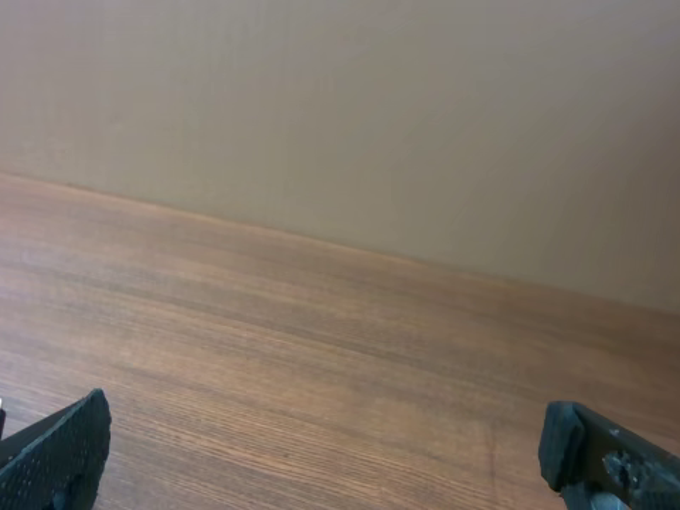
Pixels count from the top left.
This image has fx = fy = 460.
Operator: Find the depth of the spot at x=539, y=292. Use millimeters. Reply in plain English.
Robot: From the viewpoint of this photo, the spot at x=539, y=292 is 599 millimeters away.
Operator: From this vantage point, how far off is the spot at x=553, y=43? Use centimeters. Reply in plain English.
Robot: From the viewpoint of this photo, the spot at x=553, y=43 is 50.9 centimeters away.
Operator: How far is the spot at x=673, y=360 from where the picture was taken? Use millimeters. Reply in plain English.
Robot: The camera is separated from the spot at x=673, y=360 by 497 millimeters.
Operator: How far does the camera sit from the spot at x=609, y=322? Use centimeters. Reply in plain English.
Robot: The range from the camera to the spot at x=609, y=322 is 55.2 centimeters.
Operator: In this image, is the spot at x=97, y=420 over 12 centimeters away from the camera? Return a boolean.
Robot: false
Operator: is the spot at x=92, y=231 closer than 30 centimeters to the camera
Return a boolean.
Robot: false
